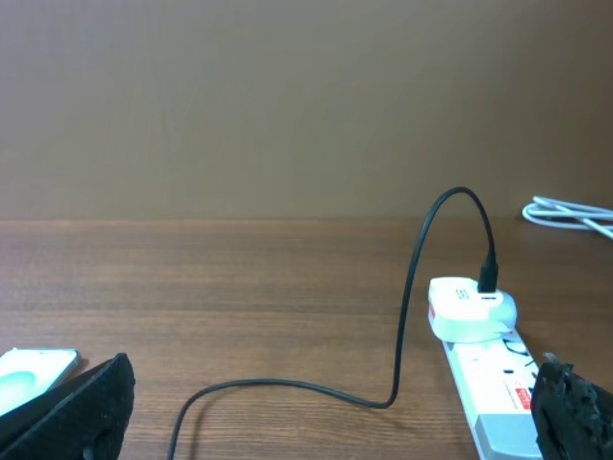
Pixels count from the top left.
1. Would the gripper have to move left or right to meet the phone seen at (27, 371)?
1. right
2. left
2.
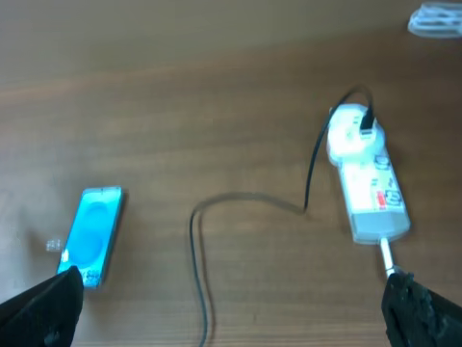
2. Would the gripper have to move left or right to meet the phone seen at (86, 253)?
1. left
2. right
1.
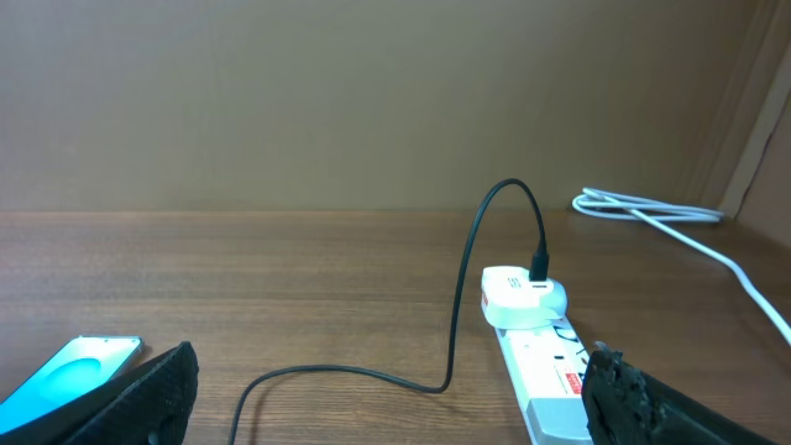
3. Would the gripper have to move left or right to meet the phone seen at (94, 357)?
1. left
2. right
1.
